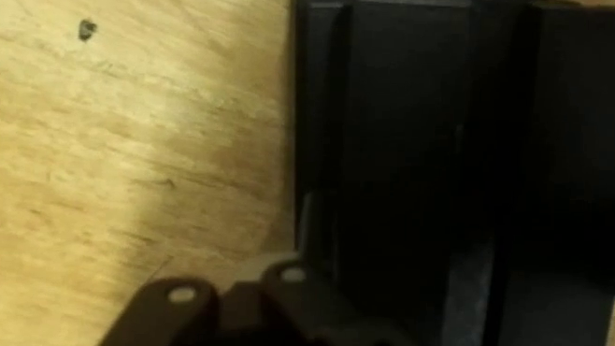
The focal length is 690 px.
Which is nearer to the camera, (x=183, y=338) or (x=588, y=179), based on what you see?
(x=183, y=338)

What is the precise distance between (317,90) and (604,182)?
2.73 inches

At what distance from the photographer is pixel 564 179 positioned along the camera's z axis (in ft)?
0.463

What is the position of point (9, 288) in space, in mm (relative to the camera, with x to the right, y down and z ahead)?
(-86, 33, 208)

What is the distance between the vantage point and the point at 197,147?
0.634 ft

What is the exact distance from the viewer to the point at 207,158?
194 mm

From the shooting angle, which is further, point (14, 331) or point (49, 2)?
point (14, 331)

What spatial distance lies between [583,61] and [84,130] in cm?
13.0

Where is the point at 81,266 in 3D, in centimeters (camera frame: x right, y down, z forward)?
(-6.5, 2.7, 20.6)

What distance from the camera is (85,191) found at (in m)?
0.197

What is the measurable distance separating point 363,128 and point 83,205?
0.097 m

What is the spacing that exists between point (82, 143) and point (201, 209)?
0.122ft

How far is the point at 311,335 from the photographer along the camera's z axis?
0.327 ft

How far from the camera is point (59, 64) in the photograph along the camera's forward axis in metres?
0.185

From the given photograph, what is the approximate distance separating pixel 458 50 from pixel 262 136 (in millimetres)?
73

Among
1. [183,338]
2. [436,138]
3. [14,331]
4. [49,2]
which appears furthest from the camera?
[14,331]

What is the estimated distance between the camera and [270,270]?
123 mm

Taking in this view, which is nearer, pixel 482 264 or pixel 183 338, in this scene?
pixel 183 338

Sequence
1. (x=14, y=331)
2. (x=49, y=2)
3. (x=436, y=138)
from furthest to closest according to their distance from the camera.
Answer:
(x=14, y=331) > (x=49, y=2) > (x=436, y=138)

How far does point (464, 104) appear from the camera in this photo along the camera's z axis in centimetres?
13.8

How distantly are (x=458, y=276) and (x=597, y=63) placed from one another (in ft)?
0.186

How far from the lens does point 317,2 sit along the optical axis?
0.165 meters

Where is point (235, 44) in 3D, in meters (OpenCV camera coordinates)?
(-0.019, -0.034, 0.183)
